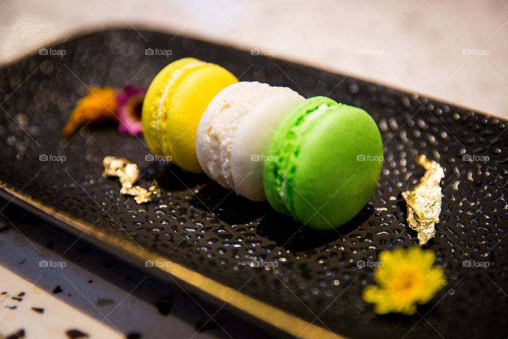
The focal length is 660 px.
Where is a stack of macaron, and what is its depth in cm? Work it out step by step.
Pixel: (264, 142)
Edge pixels: (146, 96), (377, 183)
Size in pixels = √((377 − 146)² + (183 − 96)²) = 247 px
True size ≈ 8.6 cm
Depth = focal length × true size ÷ size in pixels = 660 × 8.6 ÷ 247 = 23.0 cm
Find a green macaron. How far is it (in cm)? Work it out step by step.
Pixel: (323, 163)
Edge pixels: (300, 221), (345, 105)
Size in pixels = √((345 − 300)² + (221 − 105)²) = 124 px
True size ≈ 4.2 cm
Depth = focal length × true size ÷ size in pixels = 660 × 4.2 ÷ 124 = 22.4 cm
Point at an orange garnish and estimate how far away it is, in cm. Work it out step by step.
Pixel: (93, 109)
Edge pixels: (63, 132), (116, 94)
Size in pixels = √((116 − 63)² + (132 − 94)²) = 65 px
True size ≈ 3.0 cm
Depth = focal length × true size ÷ size in pixels = 660 × 3.0 ÷ 65 = 30.5 cm
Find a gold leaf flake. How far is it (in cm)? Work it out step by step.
Pixel: (425, 201)
Edge pixels: (421, 245), (429, 160)
Size in pixels = √((429 − 421)² + (245 − 160)²) = 85 px
True size ≈ 3.1 cm
Depth = focal length × true size ÷ size in pixels = 660 × 3.1 ÷ 85 = 24.1 cm
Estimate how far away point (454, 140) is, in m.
0.262
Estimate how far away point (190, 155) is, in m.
0.255
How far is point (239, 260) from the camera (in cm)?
22.3
